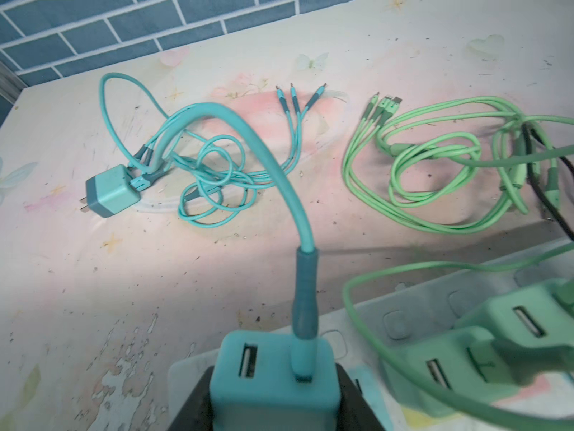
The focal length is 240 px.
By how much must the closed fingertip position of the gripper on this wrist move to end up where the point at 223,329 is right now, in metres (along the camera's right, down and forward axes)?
(-0.046, 0.031, 0.102)

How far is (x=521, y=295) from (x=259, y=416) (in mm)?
121

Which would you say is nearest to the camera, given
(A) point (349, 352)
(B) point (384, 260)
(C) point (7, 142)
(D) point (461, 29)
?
(A) point (349, 352)

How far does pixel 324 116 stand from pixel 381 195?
0.376 feet

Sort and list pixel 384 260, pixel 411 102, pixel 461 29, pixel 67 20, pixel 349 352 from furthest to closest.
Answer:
pixel 67 20 > pixel 461 29 > pixel 411 102 > pixel 384 260 > pixel 349 352

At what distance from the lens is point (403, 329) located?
0.486 ft

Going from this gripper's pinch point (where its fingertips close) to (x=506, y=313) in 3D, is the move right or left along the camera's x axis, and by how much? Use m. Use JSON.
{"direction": "right", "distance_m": 0.102}

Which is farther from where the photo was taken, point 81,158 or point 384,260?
point 81,158

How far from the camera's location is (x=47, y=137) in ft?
1.18

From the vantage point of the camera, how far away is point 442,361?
102 mm

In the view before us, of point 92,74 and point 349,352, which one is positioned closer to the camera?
point 349,352

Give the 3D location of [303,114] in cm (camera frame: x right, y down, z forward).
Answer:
(1.7, -10.6, 28.9)

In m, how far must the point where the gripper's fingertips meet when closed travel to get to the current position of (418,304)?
0.11

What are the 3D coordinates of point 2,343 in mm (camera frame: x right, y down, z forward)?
(-286, 118, 213)

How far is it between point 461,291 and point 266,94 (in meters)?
0.29

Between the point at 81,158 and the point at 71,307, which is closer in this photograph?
the point at 71,307

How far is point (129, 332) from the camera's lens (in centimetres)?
20.1

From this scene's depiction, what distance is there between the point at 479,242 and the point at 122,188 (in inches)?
13.09

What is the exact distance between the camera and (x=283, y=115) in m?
0.30

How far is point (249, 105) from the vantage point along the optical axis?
317 millimetres

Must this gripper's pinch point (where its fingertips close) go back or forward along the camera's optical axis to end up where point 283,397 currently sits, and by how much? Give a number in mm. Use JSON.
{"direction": "back", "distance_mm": 21}

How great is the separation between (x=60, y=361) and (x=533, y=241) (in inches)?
15.98

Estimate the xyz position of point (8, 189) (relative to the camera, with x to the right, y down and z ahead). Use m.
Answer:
(-0.395, -0.036, 0.319)

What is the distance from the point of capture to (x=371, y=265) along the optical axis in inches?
7.90

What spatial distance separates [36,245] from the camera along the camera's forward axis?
265 millimetres

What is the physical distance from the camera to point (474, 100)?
0.863 ft

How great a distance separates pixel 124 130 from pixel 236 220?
0.24 metres
